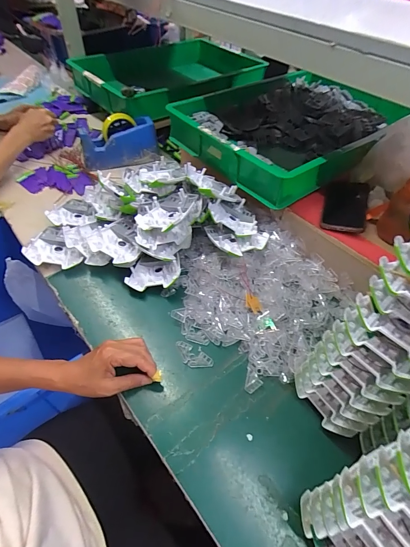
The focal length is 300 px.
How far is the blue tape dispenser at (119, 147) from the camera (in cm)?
81.4
